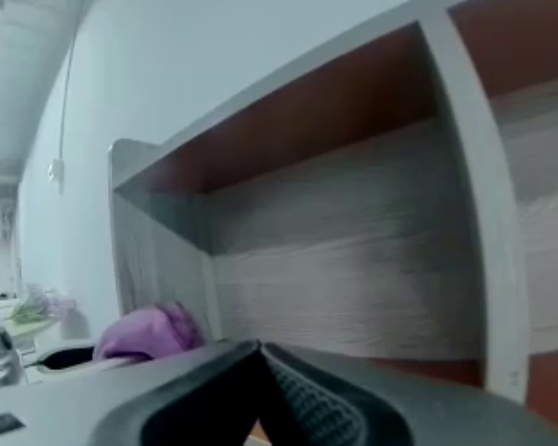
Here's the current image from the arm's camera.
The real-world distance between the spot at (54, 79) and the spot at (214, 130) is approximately 2114 millimeters.
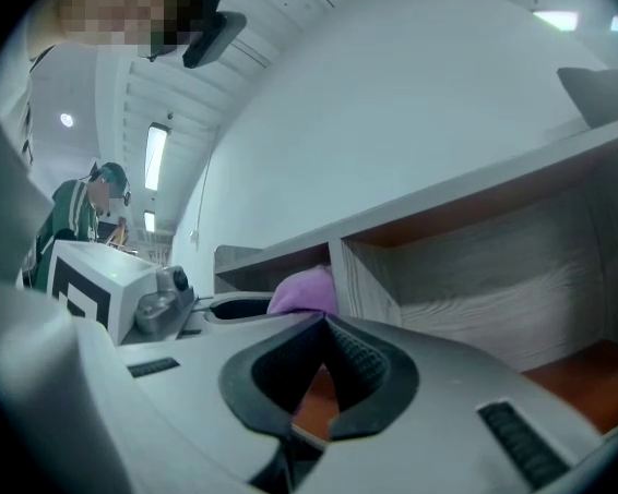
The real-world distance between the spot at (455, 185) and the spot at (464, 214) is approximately 54 millimeters.
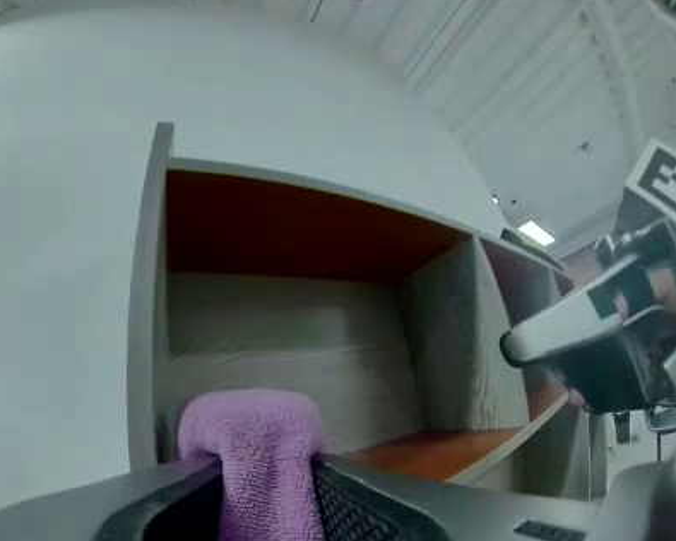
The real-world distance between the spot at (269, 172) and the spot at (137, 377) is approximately 150 millimeters.
